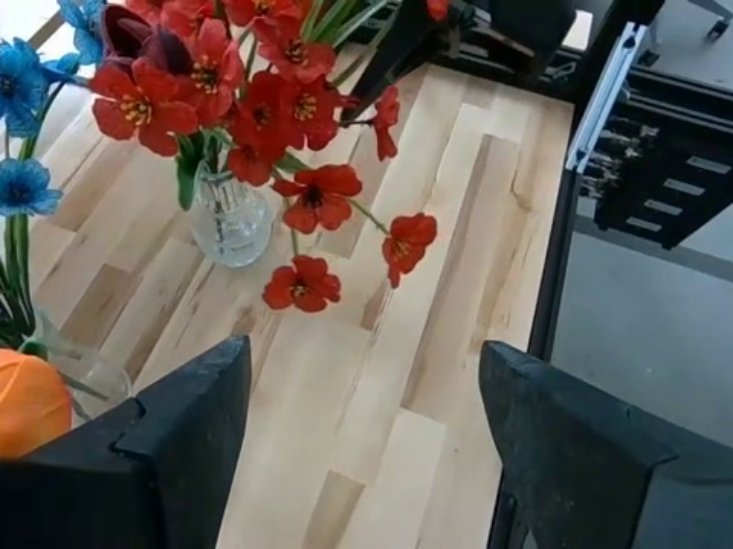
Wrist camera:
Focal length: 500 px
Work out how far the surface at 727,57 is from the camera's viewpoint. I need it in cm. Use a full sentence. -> The camera is separated from the surface at 727,57 by 209.9 cm.
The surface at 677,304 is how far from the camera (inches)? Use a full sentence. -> Measured from the camera, the surface at 677,304 is 61.0 in away.
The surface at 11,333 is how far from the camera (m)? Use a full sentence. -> Seen from the camera, the surface at 11,333 lies at a depth of 0.270 m.
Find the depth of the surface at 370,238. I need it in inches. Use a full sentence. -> The surface at 370,238 has a depth from the camera of 19.8 in.
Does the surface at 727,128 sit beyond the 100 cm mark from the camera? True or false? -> False.
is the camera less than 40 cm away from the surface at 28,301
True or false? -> True.
